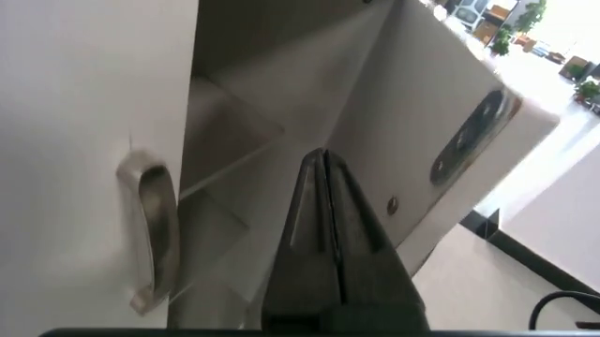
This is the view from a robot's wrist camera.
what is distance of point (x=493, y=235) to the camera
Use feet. About 4.4 ft
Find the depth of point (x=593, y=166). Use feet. About 3.4 ft
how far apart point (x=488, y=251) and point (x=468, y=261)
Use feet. About 0.5 ft
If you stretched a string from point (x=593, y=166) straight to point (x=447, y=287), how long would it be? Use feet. About 2.1 ft
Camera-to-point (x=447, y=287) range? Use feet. About 3.6 ft
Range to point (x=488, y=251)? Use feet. About 4.3 ft
